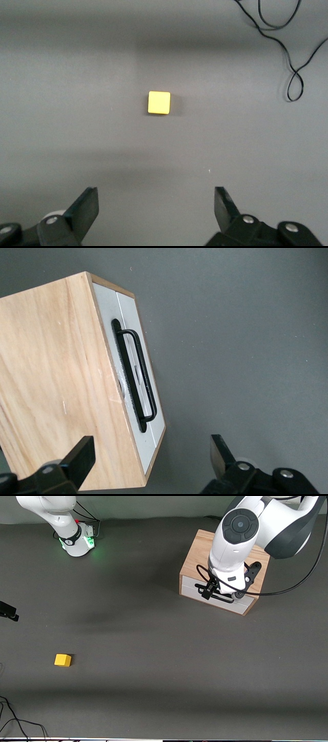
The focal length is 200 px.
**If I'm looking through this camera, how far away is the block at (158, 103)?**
0.471 m

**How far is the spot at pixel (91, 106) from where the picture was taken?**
0.531 m

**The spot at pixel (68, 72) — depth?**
0.523 m

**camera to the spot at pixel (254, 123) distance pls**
0.517 m

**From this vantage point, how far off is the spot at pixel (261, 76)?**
0.502 m

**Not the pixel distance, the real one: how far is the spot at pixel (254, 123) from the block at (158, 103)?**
0.258 m

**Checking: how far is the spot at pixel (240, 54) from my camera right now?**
0.498 m

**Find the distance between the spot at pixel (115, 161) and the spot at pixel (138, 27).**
0.358 m

